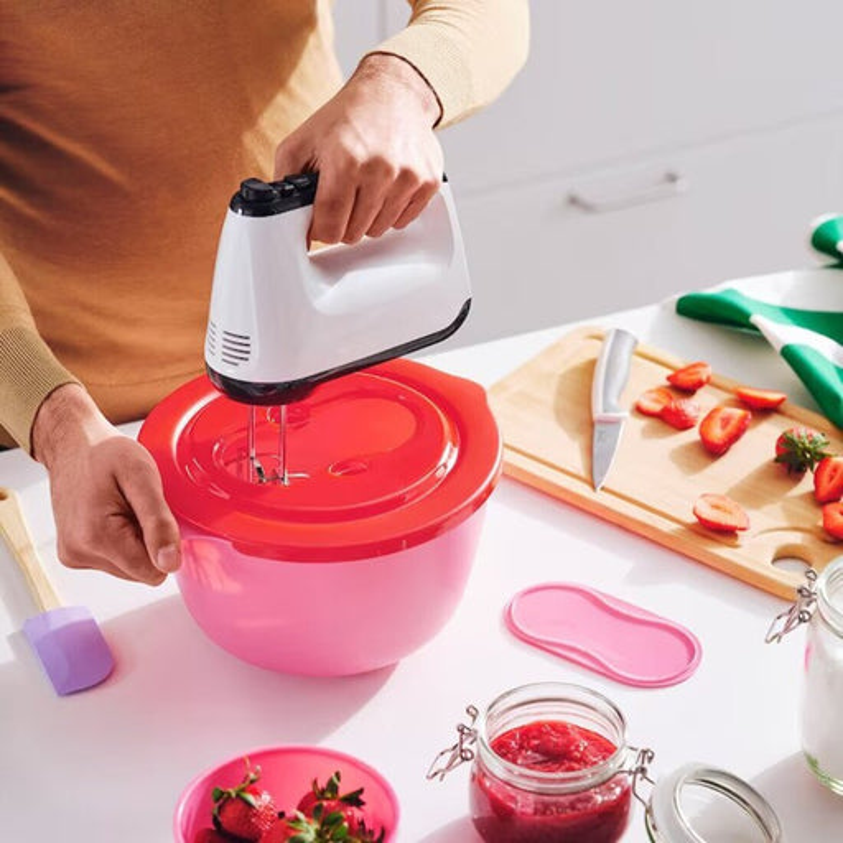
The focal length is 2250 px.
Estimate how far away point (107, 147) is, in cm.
186.5
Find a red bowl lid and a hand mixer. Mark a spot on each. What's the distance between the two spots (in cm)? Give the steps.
Red bowl lid: pixel (336, 461), depth: about 153.4 cm
Hand mixer: pixel (323, 298), depth: about 144.6 cm
Gap in the image plane: about 10.7 cm
Depth gap = 153.4 - 144.6 = 8.8 cm
Distance = sqrt(gap in the image plane^2 + depth gap^2) = sqrt(10.7^2 + 8.8^2) = 13.9 cm
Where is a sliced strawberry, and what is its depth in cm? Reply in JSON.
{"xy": [720, 512], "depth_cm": 166.4}
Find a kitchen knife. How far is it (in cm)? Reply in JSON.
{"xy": [608, 400], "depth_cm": 179.9}
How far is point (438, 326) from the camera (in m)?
1.541
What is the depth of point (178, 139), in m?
1.881
